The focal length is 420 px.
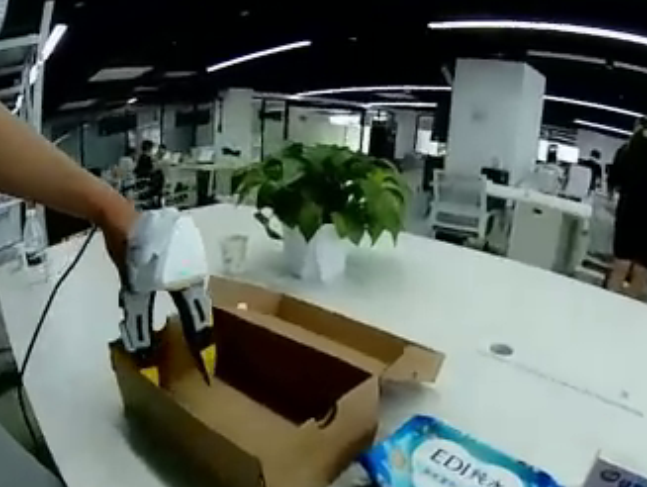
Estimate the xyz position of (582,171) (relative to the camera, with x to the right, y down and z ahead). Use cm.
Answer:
(339.0, -119.2, 487.1)

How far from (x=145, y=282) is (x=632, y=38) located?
4.56m

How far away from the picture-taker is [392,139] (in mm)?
5894

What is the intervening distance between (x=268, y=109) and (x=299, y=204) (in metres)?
5.83

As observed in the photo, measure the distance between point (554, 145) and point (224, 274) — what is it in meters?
6.10

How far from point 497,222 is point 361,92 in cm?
344.9

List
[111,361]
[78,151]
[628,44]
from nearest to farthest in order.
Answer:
1. [111,361]
2. [628,44]
3. [78,151]

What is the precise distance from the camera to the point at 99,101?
5.72 meters

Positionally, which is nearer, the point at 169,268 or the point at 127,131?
the point at 169,268

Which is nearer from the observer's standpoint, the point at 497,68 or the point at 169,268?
the point at 169,268

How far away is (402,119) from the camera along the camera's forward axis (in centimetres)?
598.3

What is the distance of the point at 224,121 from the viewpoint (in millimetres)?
6198

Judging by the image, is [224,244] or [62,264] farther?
[62,264]

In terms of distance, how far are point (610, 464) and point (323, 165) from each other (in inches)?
27.56

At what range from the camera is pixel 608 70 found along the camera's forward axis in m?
4.44

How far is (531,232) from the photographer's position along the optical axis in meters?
3.03

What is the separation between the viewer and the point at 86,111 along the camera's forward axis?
5.60 meters

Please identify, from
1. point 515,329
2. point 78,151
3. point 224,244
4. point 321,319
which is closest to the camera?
point 321,319

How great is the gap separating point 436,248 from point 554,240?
219.8cm

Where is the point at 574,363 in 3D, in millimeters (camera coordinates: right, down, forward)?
(407, 178, 570)

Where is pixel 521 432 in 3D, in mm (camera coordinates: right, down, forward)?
(230, 214, 410)

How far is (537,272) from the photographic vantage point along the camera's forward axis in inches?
41.98

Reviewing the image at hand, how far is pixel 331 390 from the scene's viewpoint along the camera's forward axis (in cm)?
41.7
